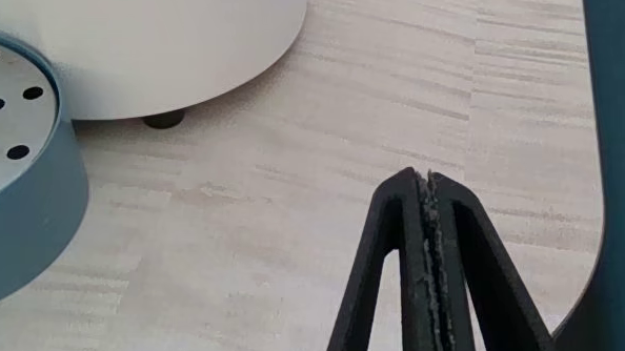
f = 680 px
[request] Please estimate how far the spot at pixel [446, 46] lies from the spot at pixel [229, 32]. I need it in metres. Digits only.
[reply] 0.132
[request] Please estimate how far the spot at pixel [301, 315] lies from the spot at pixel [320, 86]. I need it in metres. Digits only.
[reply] 0.139
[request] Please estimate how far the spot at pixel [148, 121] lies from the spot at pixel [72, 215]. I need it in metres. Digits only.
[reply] 0.070
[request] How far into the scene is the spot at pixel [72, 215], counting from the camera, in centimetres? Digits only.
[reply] 27.8
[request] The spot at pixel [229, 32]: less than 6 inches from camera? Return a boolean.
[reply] false
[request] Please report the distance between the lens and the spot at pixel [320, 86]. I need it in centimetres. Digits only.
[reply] 35.5
